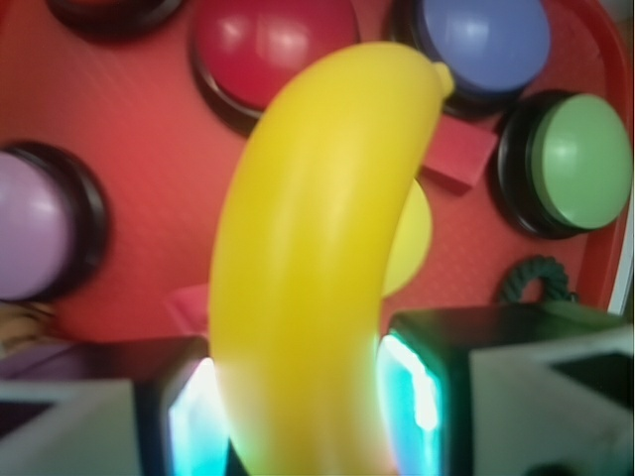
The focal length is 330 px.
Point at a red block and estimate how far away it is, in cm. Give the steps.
Position in the image: (457, 159)
Edge pixels: (443, 187), (471, 125)
Size in the image = √((471 − 443)² + (187 − 125)²) = 68 px
True size ≈ 3.4 cm
Depth = focal length × true size / size in the image = 330 × 3.4 / 68 = 16.5 cm
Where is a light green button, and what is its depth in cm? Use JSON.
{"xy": [580, 159], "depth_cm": 15.3}
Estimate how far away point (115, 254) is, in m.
0.17
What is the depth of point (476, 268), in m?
0.19
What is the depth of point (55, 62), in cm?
15.8
